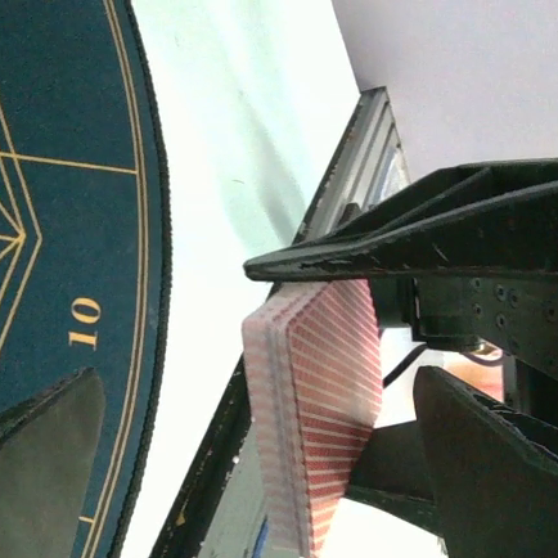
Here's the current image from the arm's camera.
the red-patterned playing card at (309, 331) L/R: Right
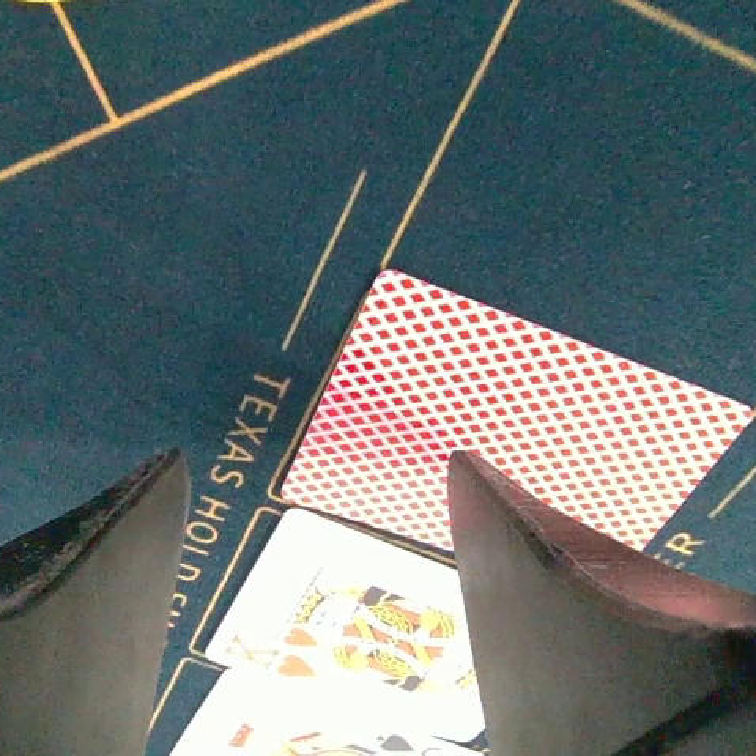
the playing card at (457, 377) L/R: Right
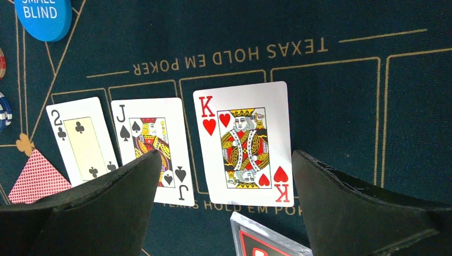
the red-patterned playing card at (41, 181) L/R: Left
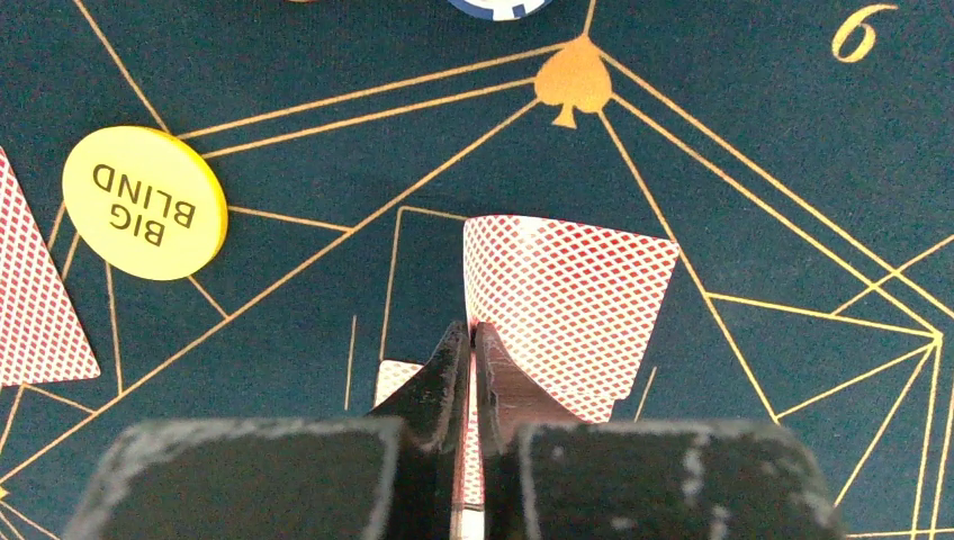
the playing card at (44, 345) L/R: Left
